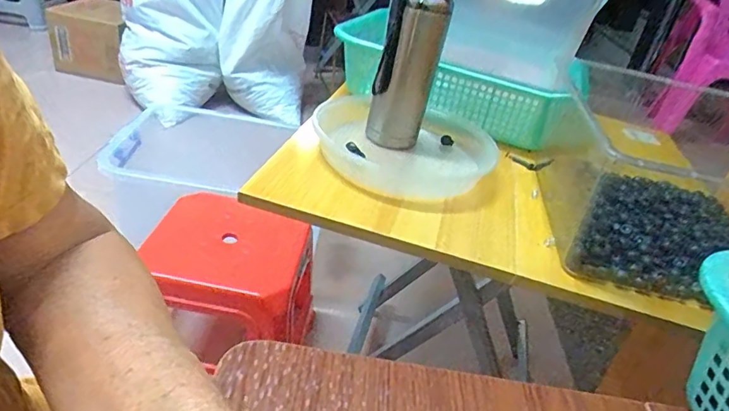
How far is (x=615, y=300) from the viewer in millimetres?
494

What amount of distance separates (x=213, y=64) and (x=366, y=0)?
3.849 feet

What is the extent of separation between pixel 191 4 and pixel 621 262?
70.65 inches

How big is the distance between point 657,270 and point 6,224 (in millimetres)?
555

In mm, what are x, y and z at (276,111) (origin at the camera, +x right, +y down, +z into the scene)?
(-328, -349, 1875)

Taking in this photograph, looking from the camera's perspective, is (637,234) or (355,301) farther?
(355,301)

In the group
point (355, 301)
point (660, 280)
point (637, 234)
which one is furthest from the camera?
point (355, 301)

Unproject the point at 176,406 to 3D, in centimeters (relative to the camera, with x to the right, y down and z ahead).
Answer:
(-6.9, 7.4, 18.5)

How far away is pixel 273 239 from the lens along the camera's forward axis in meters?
0.830

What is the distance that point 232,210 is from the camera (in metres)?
0.880

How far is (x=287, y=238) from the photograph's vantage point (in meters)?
0.822

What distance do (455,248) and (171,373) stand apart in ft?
1.139

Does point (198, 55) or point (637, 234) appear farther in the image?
point (198, 55)

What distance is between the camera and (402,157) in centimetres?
67.2

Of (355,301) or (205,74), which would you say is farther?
(205,74)

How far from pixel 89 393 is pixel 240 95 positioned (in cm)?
178.6

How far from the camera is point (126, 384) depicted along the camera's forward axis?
8.02 inches

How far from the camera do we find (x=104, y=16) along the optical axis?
6.914ft

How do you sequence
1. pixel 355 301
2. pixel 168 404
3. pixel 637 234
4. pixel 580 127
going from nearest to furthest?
pixel 168 404 < pixel 637 234 < pixel 580 127 < pixel 355 301

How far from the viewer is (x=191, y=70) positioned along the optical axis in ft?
6.196

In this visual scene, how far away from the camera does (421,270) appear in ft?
3.659

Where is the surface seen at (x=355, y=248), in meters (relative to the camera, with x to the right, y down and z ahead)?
(-0.021, 0.107, 1.265)

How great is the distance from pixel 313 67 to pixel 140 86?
0.937m
